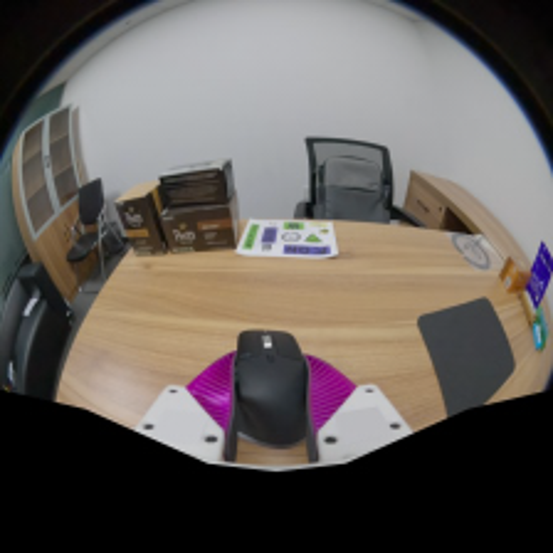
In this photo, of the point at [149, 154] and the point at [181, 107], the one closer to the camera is the point at [181, 107].
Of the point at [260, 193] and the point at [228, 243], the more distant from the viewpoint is the point at [260, 193].
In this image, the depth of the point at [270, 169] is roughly 1.45 meters.
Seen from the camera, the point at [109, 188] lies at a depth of 1.51 meters.
